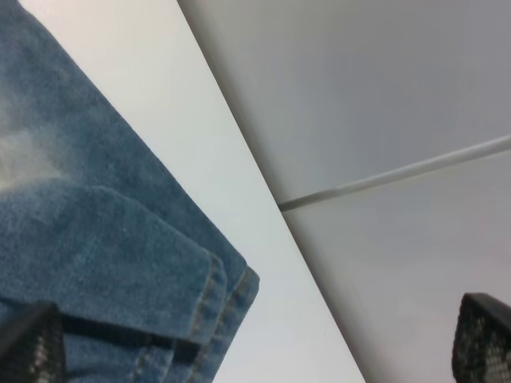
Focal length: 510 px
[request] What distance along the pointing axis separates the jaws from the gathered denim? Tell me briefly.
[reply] Around 4.8 inches forward.
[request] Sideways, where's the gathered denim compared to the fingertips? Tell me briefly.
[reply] For the gathered denim: 3.1 inches to the left.
